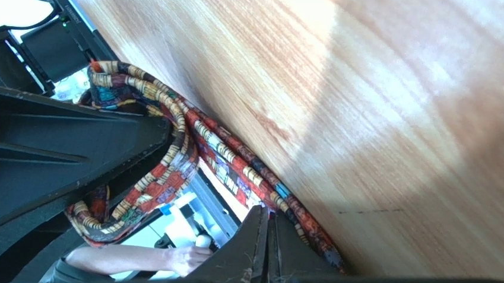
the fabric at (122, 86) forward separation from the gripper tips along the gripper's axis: 5.3 cm
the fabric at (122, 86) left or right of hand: left
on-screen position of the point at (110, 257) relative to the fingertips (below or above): below
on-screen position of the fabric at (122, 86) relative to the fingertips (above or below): above
